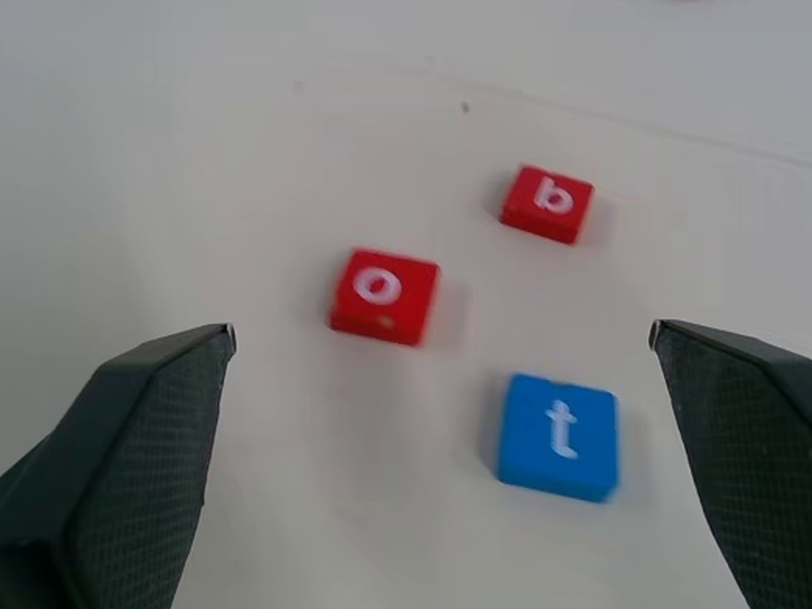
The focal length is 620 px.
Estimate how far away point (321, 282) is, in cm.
21.8
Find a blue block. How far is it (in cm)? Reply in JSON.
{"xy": [559, 449], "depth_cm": 17.4}
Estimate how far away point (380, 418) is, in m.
0.19
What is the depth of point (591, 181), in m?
0.27
